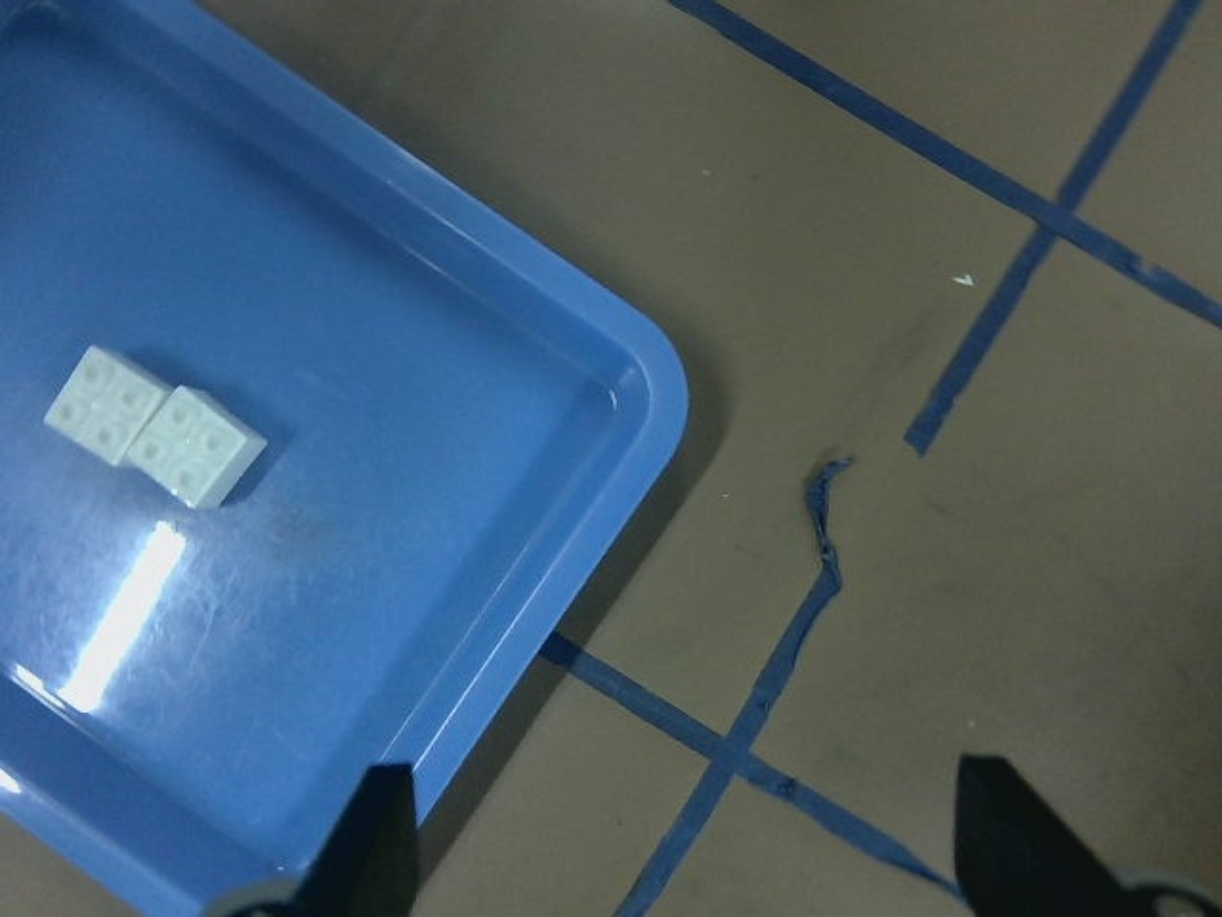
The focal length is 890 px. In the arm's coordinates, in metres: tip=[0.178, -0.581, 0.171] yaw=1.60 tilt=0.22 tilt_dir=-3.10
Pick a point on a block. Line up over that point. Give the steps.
Block: pixel (107, 400)
Where the gripper would land: (651, 663)
Error right in the image ≈ -0.194 m
Error up in the image ≈ 0.100 m
Image right, in the arm's axes = (cos(yaw), sin(yaw)) = (cos(1.60), sin(1.60)) = (-0.029, 1.000)
Image up, in the arm's axes = (-sin(yaw), cos(yaw)) = (-1.000, -0.029)
Move = error right * image right + error up * image up = -0.194 * (-0.029, 1.000) + 0.100 * (-1.000, -0.029) = (-0.094, -0.197) m
New position = tip + move = (0.178, -0.581) + (-0.094, -0.197) = (0.084, -0.778) m
Distance to move = sqrt((-0.094)^2 + (-0.197)^2) = 0.218 m
Lined up already (within 0.02 m)? 0.218 >= 0.02, so no
